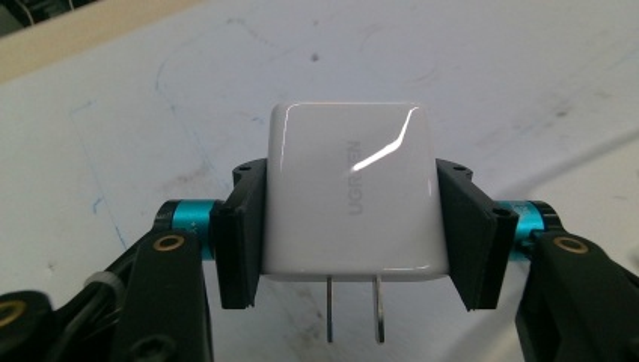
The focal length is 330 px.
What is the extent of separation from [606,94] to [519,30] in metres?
0.075

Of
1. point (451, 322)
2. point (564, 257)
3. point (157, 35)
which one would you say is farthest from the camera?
point (157, 35)

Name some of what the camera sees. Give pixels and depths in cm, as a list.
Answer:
- white UGREEN charger plug (350, 196): 9.6 cm

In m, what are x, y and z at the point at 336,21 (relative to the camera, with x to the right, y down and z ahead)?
(0.013, -0.125, 0.256)

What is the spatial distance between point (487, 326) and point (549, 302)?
10.3cm

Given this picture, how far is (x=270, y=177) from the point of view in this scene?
102 millimetres

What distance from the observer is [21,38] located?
0.832 ft

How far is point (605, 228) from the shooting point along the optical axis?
15.6cm

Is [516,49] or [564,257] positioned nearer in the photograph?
[564,257]

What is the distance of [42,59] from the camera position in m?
0.242

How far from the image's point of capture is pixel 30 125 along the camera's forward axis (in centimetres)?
21.2

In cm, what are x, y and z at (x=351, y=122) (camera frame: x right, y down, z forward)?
(1.1, -2.0, 11.0)

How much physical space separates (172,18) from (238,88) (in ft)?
0.327

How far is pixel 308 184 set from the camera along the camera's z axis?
0.098 m

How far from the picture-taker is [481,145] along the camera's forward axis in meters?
0.199

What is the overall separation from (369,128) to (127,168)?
0.520 ft

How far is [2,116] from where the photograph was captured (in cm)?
21.6
